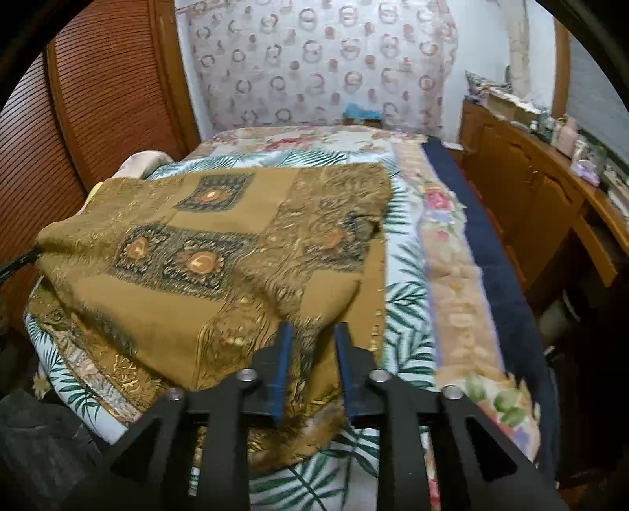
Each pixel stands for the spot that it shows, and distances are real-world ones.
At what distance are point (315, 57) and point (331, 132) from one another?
3.133ft

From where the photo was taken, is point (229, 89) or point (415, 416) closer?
point (415, 416)

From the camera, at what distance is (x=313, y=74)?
160.6 cm

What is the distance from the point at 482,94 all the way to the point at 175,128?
2.11 m

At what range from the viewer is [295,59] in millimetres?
1525

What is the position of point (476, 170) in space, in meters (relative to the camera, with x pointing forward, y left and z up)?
(1.421, -1.174, 0.675)

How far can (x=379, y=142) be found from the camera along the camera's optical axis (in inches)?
45.41

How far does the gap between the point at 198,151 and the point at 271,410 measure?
1433 millimetres

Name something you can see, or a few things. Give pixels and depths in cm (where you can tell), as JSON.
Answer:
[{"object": "cluttered wooden dresser", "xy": [523, 177]}, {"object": "leaf-print sheet", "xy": [409, 299], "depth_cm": 21.2}]

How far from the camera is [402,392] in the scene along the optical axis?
6.4cm

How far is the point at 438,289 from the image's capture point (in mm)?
529

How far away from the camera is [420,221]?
0.69 m

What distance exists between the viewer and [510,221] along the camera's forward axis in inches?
41.61

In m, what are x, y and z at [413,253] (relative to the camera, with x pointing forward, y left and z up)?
(0.248, -0.105, 0.010)

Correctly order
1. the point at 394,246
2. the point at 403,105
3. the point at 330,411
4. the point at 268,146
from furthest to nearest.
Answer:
1. the point at 403,105
2. the point at 268,146
3. the point at 394,246
4. the point at 330,411

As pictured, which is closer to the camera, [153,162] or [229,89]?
[153,162]

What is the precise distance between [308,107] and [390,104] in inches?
27.45

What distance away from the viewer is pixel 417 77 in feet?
4.77
